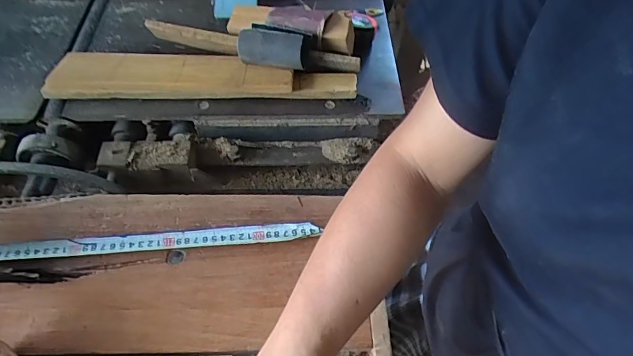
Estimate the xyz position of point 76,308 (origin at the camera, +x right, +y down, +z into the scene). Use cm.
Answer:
(-24.3, 13.2, 42.2)

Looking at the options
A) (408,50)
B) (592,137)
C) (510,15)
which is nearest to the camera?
(592,137)

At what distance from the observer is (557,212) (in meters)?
0.178

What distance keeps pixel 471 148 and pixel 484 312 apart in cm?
16.5

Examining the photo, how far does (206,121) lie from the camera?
2.140 feet

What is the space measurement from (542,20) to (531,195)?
7.5 centimetres

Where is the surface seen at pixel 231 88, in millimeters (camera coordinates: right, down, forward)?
(-130, -137, 637)

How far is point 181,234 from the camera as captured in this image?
465 mm

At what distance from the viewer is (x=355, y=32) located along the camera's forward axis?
2.345ft

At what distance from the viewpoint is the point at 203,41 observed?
2.294 ft

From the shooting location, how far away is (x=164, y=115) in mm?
649

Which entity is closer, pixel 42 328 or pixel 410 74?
pixel 42 328

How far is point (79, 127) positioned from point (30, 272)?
29.1cm

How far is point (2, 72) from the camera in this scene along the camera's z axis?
684 millimetres

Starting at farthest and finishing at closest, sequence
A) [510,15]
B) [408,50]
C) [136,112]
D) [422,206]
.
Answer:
[408,50]
[136,112]
[422,206]
[510,15]

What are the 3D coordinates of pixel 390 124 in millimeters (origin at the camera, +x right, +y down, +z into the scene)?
(119, -85, 671)

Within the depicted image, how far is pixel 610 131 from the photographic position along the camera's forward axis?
0.546 feet

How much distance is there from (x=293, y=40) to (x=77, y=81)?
332 mm

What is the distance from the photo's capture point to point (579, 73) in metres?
0.173

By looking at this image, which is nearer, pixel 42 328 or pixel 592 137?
pixel 592 137

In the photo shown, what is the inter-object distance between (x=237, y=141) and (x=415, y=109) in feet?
1.370

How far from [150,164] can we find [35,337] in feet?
0.939

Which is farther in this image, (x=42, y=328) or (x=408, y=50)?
(x=408, y=50)
